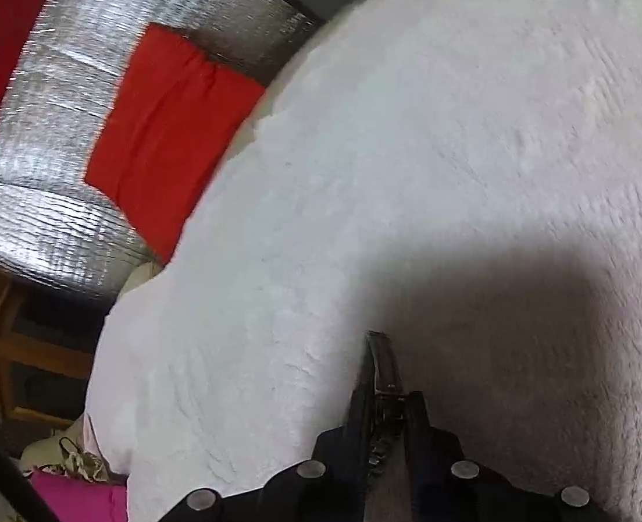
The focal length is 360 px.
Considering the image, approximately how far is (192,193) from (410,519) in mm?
653

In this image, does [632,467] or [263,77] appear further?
[263,77]

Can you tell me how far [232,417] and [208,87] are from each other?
607mm

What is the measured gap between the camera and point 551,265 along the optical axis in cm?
9.3

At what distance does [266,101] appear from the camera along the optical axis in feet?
1.658

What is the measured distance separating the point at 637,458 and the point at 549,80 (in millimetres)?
142

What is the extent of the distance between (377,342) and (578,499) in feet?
0.301

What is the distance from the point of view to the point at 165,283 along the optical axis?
53.3 cm

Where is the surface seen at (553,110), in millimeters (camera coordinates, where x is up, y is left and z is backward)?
(62, -85, -108)

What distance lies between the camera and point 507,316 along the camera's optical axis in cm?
9.9

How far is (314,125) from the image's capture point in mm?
251

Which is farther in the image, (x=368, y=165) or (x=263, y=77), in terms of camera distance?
(x=263, y=77)

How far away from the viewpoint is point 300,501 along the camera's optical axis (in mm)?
65

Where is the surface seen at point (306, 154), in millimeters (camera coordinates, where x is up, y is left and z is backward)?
(75, 12, -244)

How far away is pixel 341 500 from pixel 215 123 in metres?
0.660

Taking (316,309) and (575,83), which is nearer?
(575,83)

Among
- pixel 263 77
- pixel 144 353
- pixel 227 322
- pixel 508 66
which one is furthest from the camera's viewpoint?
pixel 263 77

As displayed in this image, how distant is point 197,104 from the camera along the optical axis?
61.3 cm

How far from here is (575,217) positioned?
0.300 ft

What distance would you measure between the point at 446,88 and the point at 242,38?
73.6cm

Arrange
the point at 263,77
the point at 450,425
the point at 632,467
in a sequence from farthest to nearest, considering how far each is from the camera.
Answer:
the point at 263,77 → the point at 450,425 → the point at 632,467

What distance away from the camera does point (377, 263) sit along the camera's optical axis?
0.508 ft

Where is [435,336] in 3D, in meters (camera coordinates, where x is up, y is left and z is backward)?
(-0.026, -0.040, -0.118)
